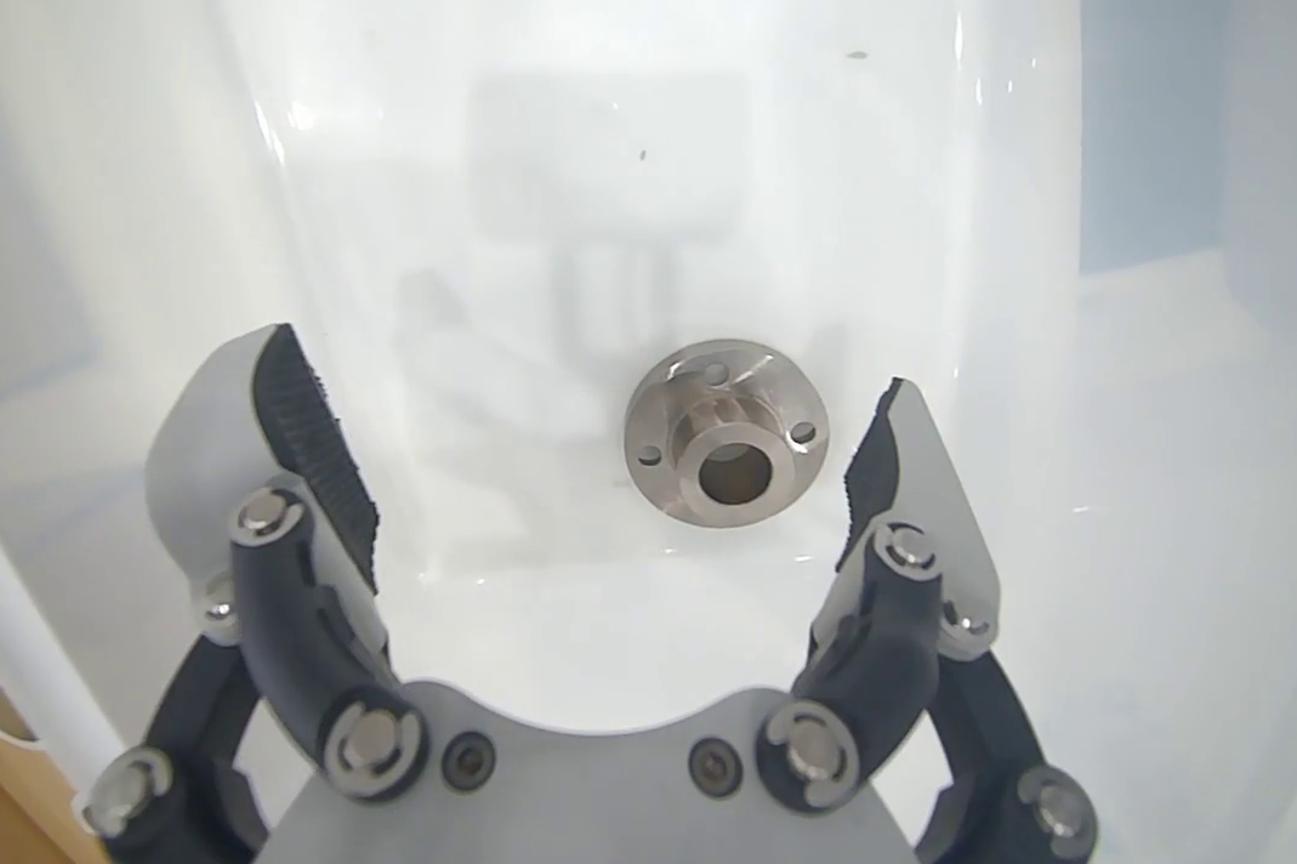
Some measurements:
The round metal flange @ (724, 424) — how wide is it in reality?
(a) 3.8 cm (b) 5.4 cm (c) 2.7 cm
b

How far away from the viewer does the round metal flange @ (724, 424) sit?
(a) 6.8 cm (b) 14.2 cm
b

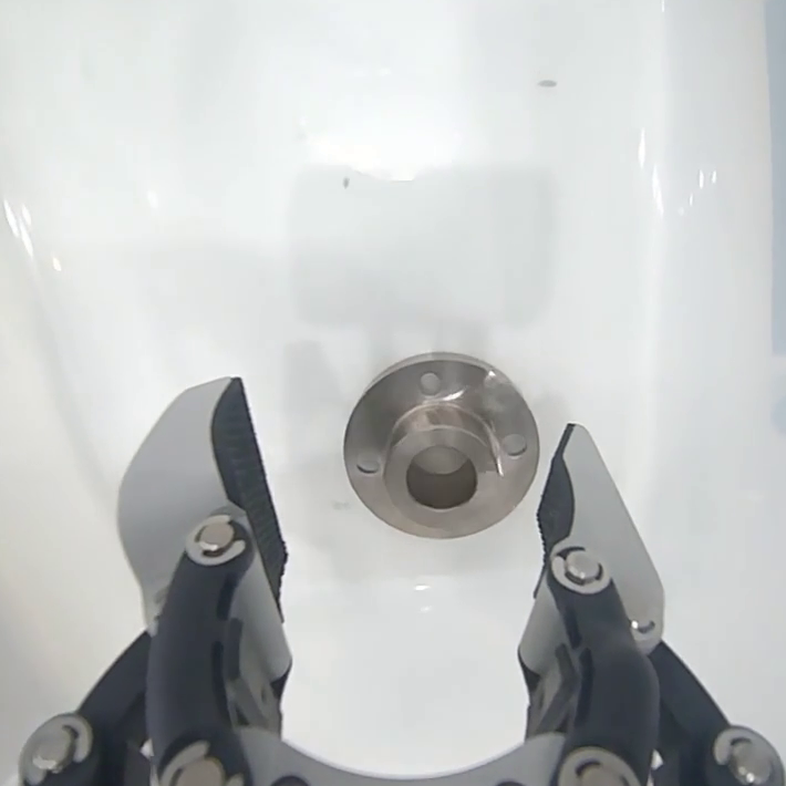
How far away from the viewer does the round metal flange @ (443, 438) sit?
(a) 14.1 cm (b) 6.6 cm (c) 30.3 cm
a

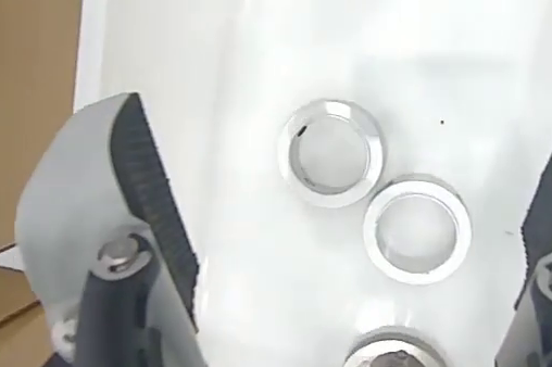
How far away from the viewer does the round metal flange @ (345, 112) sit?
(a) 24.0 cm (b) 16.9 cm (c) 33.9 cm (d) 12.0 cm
a

